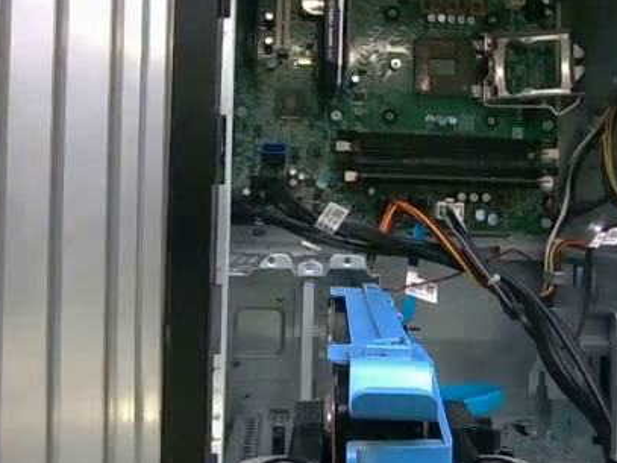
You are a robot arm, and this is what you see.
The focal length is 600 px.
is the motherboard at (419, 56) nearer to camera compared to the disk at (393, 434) no
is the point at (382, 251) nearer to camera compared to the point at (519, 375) yes
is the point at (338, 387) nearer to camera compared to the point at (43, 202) yes
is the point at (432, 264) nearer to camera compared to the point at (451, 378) yes
